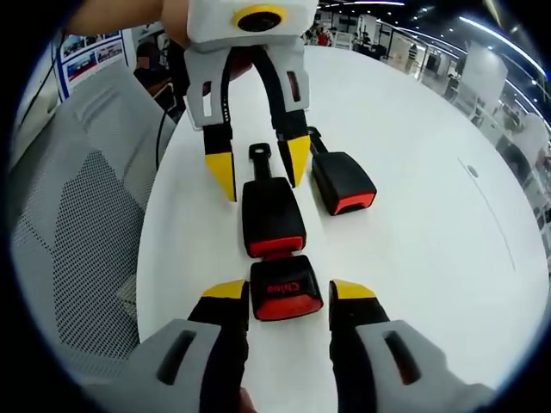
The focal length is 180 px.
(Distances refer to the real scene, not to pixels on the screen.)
The estimated distance from point <306, 212> to point <192, 220> is 0.128m.
The estimated distance from point <281, 129> to point <404, 153> is 0.246m.
The estimated distance from point <400, 212> to point <411, 178> is 0.082m.
Of point <411, 178> and point <192, 220>, the lower depth value goes to point <192, 220>.
In camera coordinates, point <404, 153> has a depth of 0.257m.
Between point <400, 212> and point <281, 129>, the one that lies farther from the camera is point <400, 212>.
